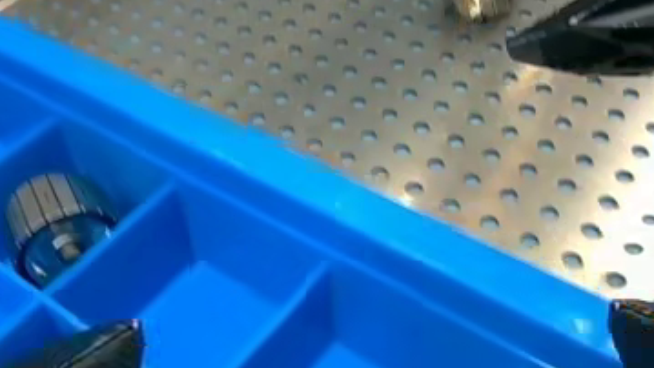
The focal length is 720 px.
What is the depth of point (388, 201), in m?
0.17
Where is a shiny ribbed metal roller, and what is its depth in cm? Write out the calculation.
Pixel: (57, 214)
Opposite edges: (14, 250), (93, 186)
Size in the image = √((93 − 14)² + (250 − 186)²) = 102 px
Actual size ≈ 3.0 cm
Depth = focal length × actual size ÷ size in the image = 720 × 3.0 ÷ 102 = 21.2 cm
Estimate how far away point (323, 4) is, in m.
0.37
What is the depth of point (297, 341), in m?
0.19
